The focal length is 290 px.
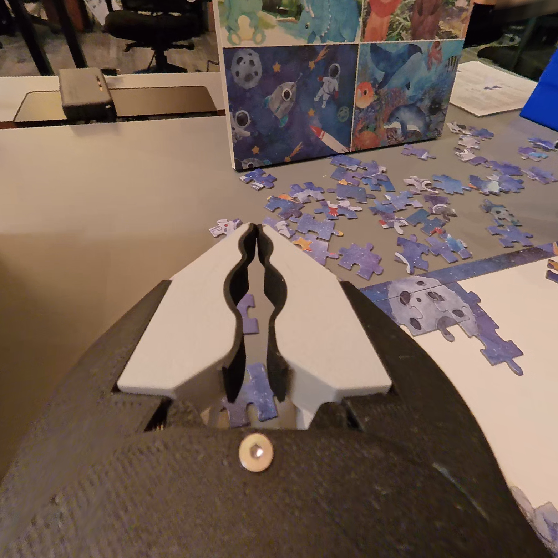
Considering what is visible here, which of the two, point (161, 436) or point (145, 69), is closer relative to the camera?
point (161, 436)

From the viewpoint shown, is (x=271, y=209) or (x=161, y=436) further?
(x=271, y=209)

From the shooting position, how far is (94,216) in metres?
0.243

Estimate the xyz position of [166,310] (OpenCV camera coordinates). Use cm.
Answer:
(-3.3, 0.9, 8.4)

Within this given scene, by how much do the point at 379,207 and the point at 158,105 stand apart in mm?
340

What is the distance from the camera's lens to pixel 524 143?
0.419m

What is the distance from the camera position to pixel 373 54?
0.988ft

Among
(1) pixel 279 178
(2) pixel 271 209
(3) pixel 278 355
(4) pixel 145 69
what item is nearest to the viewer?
(3) pixel 278 355

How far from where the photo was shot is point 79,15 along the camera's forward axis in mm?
2603

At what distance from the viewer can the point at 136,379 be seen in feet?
0.217

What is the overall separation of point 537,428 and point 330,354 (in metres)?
0.185

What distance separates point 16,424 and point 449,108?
64.6 centimetres

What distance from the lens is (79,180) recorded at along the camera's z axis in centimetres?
26.9

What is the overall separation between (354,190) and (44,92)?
459 millimetres

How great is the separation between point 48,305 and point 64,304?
0.40 inches

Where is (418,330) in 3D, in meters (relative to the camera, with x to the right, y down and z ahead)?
(0.097, 0.035, 0.213)

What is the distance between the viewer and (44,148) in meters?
0.294

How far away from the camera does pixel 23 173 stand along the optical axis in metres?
0.266

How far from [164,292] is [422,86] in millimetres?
412

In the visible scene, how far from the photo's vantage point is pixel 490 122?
455mm

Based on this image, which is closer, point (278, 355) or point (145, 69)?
point (278, 355)

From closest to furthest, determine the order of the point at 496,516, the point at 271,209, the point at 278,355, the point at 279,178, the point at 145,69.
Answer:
the point at 496,516 < the point at 278,355 < the point at 271,209 < the point at 279,178 < the point at 145,69

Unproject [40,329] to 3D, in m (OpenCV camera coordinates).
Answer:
(-0.154, 0.032, 0.179)
